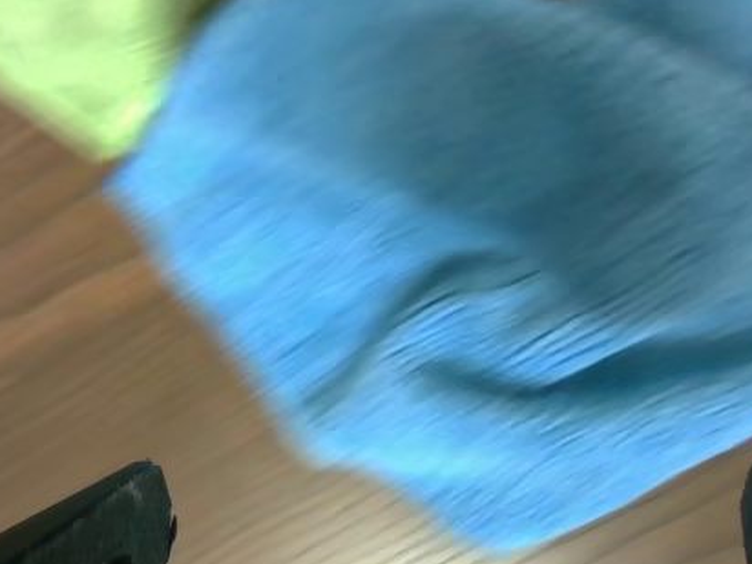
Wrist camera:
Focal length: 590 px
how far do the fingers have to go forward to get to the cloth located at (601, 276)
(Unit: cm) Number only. 9.2
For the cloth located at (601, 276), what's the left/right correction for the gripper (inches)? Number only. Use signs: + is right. +1.8
